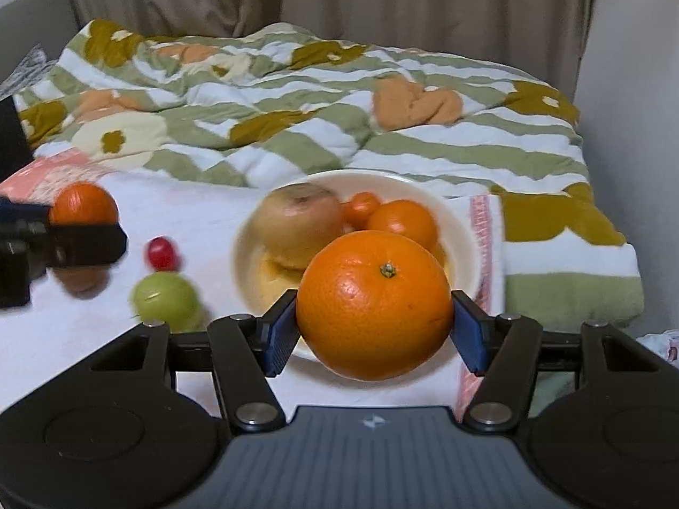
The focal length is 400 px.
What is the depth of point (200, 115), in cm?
87.1
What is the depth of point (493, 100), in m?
0.950
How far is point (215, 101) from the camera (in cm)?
92.0
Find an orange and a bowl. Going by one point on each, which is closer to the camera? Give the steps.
Orange: at (373, 305), depth ~ 11.4 cm
Bowl: at (460, 253), depth ~ 32.2 cm
Depths: 11.4 < 32.2
Answer: orange
